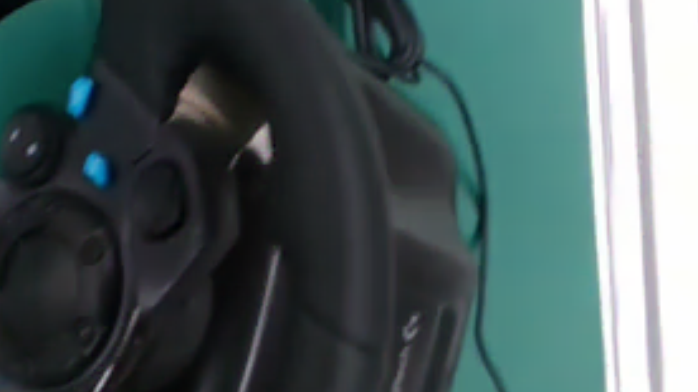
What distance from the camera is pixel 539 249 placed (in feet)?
2.081

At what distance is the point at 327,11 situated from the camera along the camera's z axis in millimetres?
592

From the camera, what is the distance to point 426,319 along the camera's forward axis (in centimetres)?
52.1

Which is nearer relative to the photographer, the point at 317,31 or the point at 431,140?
the point at 317,31

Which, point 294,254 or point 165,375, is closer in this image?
point 294,254

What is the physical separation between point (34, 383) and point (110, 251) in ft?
0.183

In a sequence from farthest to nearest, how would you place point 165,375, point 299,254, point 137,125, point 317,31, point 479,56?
point 479,56 → point 165,375 → point 137,125 → point 317,31 → point 299,254

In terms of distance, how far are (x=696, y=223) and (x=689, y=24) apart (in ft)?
0.357

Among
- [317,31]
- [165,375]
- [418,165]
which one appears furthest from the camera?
[418,165]

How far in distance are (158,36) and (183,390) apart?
136 mm

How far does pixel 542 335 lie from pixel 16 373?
32.6 centimetres

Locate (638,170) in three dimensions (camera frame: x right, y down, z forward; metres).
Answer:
(0.155, -0.014, 0.651)

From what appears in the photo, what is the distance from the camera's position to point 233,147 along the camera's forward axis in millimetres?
397

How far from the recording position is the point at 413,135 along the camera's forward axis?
0.528 m

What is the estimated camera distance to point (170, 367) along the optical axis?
0.412 metres

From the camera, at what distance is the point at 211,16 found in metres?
0.358

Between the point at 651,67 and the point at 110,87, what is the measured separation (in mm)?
358

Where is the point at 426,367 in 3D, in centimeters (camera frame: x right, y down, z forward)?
(3.4, 7.8, 52.7)

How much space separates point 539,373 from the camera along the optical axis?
0.637 m

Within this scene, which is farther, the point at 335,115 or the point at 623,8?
the point at 623,8

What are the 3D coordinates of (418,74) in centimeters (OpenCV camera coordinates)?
(3.4, -6.0, 57.2)

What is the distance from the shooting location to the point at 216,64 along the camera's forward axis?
0.373 m
